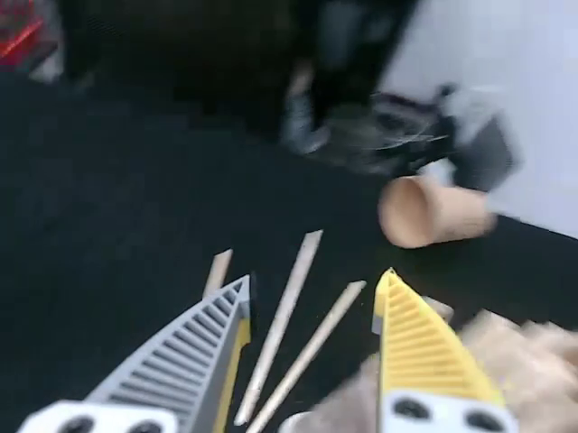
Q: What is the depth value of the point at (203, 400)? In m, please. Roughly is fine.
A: 0.08 m
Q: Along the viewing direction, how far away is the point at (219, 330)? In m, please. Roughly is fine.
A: 0.10 m
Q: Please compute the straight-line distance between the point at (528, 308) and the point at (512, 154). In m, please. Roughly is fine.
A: 0.82 m
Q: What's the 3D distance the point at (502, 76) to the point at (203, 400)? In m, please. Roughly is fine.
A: 1.40 m
